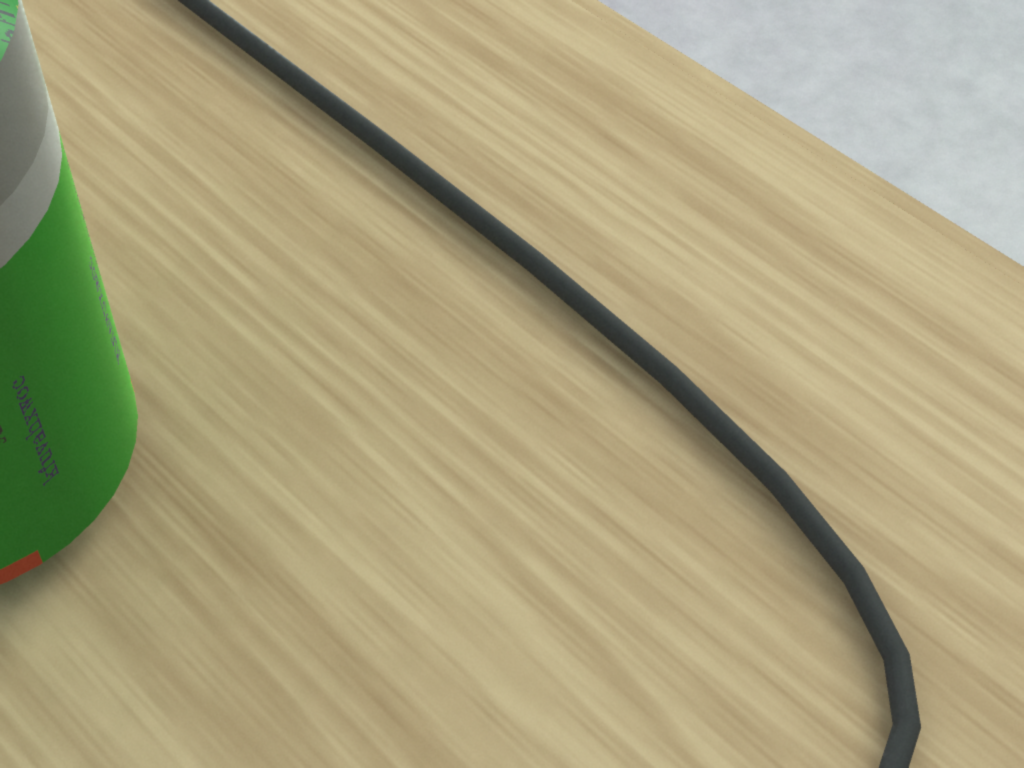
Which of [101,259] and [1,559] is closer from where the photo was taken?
[1,559]

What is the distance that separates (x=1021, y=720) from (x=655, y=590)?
0.06 meters

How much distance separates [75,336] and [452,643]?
0.233 ft

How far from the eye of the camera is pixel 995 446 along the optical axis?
271mm

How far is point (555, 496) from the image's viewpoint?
266mm

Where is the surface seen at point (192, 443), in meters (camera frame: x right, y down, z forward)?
(-0.053, 0.010, 0.273)

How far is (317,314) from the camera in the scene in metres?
0.29

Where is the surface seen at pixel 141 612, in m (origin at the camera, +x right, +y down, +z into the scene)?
(-0.056, 0.035, 0.252)

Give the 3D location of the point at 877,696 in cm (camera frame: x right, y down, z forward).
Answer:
(5.3, 4.6, 24.2)

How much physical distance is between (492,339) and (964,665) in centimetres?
9.6

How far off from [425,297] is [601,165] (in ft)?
0.15

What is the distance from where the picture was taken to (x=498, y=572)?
256mm

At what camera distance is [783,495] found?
26.1cm

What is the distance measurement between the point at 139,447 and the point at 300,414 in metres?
0.03

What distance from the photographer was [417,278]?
0.973 ft

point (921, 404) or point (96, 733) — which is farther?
point (921, 404)

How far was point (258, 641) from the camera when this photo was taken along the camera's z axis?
24.9cm

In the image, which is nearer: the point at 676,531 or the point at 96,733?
the point at 96,733

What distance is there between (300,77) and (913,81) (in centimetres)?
252.1

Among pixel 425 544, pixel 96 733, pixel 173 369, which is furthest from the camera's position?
pixel 173 369

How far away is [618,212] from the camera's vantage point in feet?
1.01

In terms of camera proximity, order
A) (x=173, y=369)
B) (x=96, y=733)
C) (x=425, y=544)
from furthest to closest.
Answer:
(x=173, y=369)
(x=425, y=544)
(x=96, y=733)

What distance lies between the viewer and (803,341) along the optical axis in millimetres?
286
